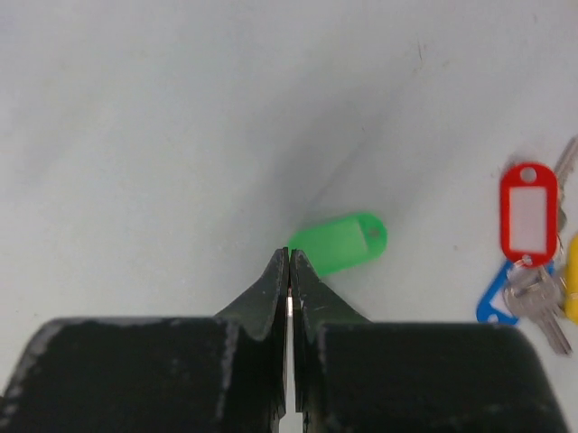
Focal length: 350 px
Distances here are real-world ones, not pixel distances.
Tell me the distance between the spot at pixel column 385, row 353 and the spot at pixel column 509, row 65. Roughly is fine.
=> The distance is about 18cm.
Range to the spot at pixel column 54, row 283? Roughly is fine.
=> The camera is 16cm from the spot at pixel column 54, row 283.
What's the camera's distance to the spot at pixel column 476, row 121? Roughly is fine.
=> Looks like 16cm.
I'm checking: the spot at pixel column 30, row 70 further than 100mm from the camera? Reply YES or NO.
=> YES
